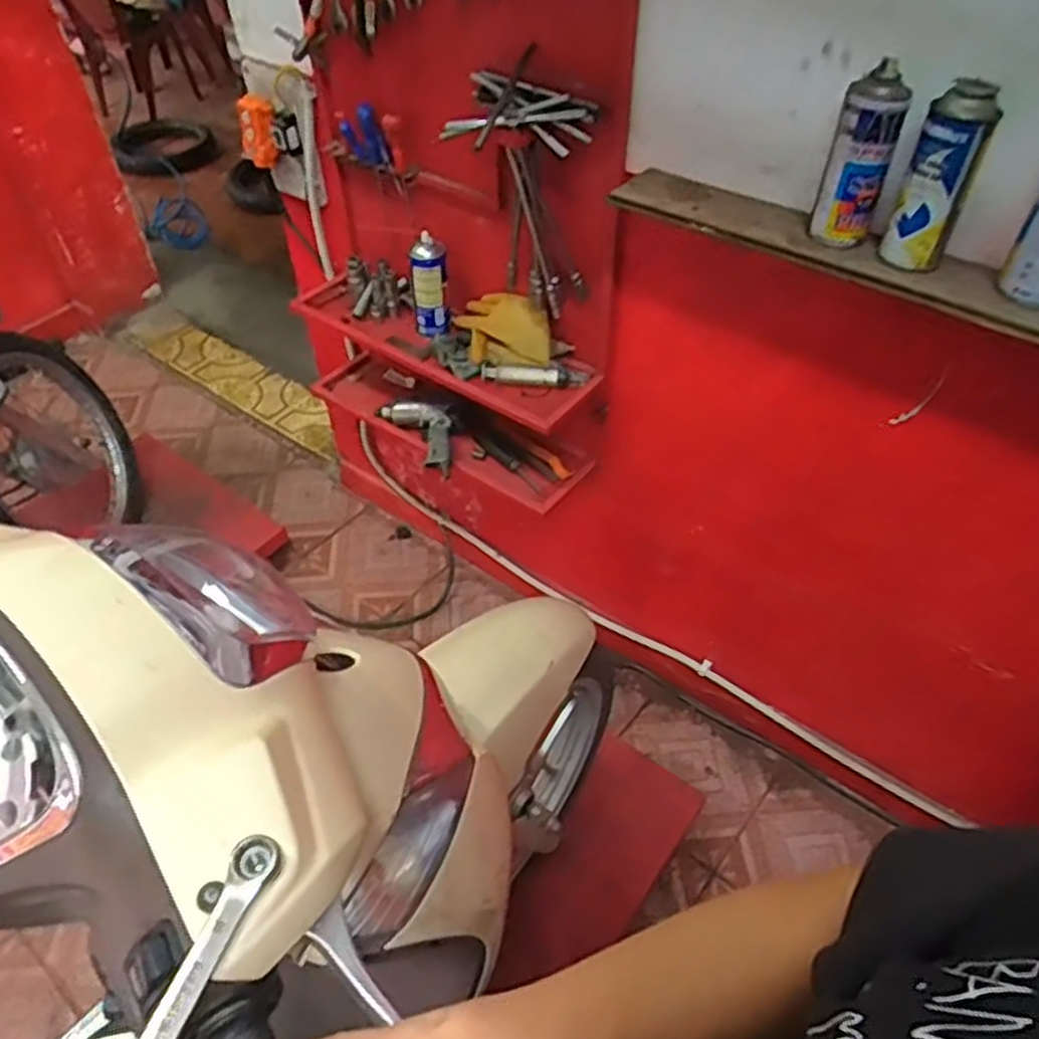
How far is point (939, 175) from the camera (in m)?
0.80
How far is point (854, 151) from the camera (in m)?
0.84
